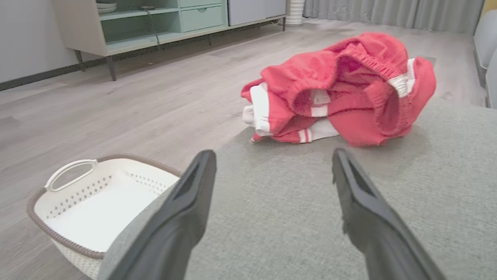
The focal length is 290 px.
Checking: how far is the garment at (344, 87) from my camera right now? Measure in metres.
about 0.326 metres
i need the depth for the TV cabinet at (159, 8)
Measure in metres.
about 1.782 metres
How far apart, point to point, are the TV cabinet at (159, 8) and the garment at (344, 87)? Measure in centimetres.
about 181.3 centimetres
